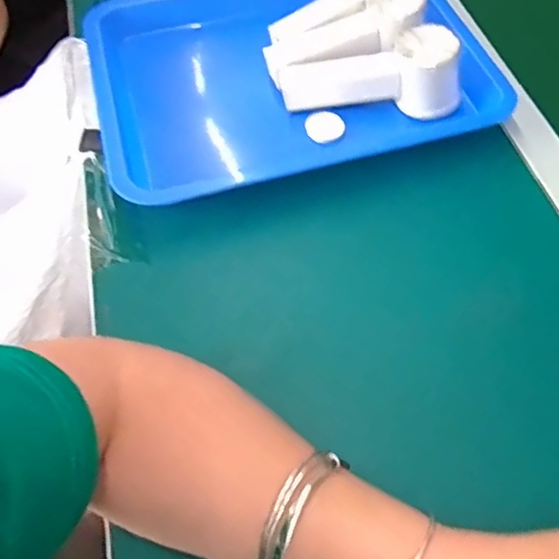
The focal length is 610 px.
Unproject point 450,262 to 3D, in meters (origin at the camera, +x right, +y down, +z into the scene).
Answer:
(0.132, -0.013, 0.461)

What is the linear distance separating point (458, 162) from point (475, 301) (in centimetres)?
11.7

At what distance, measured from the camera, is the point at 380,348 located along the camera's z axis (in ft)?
1.517

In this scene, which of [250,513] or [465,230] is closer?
[250,513]

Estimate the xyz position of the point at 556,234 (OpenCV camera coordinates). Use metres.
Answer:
(0.210, -0.034, 0.445)

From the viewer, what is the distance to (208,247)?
469 millimetres

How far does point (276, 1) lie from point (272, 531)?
0.482 m

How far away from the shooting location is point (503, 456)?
1.411 ft

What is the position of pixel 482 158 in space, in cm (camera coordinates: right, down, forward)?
(16.7, -9.9, 48.2)

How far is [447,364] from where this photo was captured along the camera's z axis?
0.452 meters

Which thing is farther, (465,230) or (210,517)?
(465,230)

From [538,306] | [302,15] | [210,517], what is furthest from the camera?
[302,15]

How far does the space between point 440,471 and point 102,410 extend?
0.816 feet

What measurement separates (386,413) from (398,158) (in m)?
0.201

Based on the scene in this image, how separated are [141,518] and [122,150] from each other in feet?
0.898

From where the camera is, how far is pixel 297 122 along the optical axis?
513 millimetres

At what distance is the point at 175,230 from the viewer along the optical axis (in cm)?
46.4

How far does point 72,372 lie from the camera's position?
313 millimetres

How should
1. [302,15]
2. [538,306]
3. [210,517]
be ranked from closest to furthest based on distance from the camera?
[210,517]
[538,306]
[302,15]

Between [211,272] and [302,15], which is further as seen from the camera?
[302,15]

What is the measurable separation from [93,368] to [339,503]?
0.138 meters

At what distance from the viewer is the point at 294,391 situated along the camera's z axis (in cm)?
46.5

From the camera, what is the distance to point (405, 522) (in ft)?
1.011
